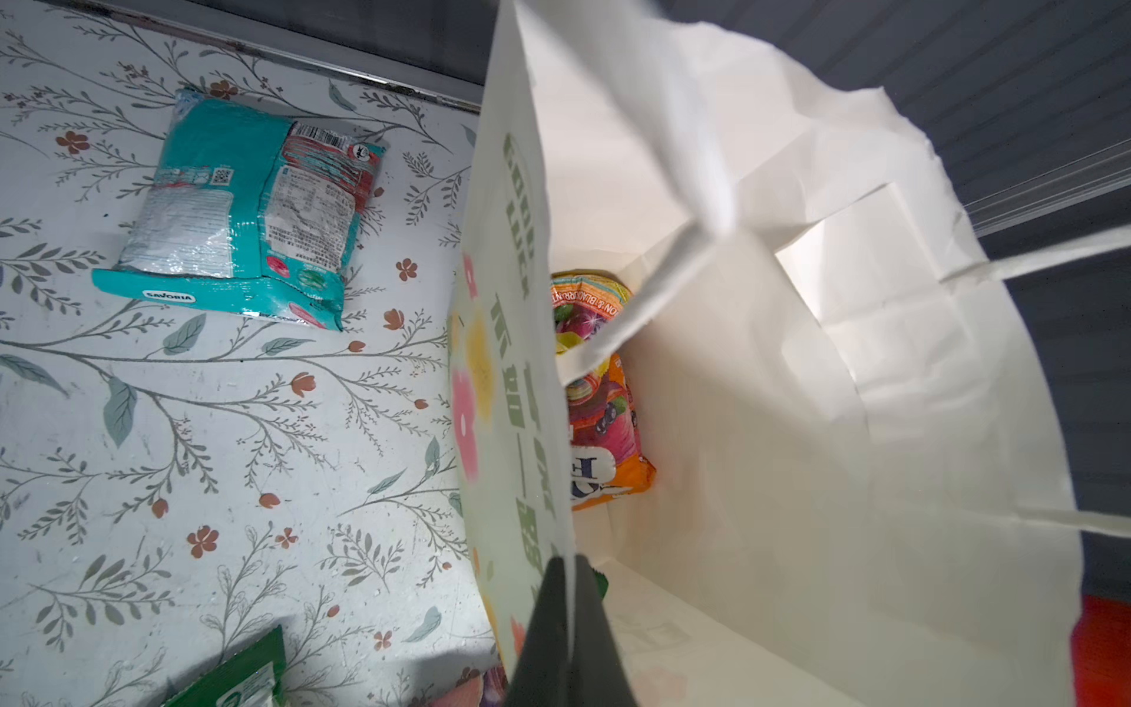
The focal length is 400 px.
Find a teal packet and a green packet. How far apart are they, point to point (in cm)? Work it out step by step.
Teal packet: pixel (249, 219), depth ≈ 24.9 cm
Green packet: pixel (245, 683), depth ≈ 23.0 cm
Gap across the image ≈ 25.8 cm
Depth gap = 24.9 - 23.0 = 1.9 cm
Distance = √(gap across the image² + depth gap²) = √(25.8² + 1.9²) = 25.9 cm
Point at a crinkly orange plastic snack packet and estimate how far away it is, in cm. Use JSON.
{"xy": [614, 472], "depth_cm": 26.1}
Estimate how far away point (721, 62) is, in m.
0.103
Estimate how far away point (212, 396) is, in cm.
26.4
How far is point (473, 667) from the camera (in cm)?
29.1
